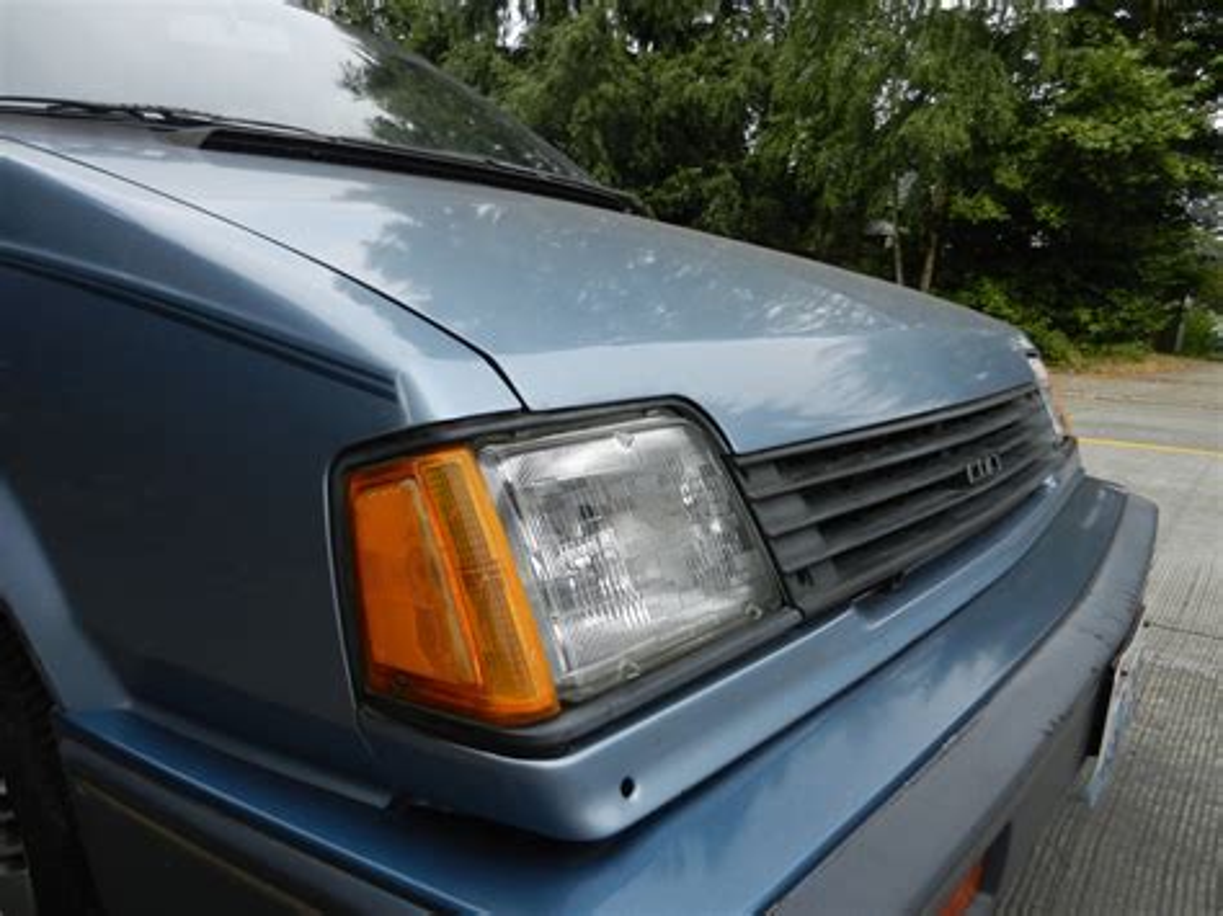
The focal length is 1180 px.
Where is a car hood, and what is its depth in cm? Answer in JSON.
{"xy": [610, 295], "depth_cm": 121.3}
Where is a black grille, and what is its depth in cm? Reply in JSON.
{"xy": [896, 494], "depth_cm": 130.6}
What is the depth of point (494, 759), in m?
0.922
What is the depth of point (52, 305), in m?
1.109
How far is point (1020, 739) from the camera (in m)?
1.194
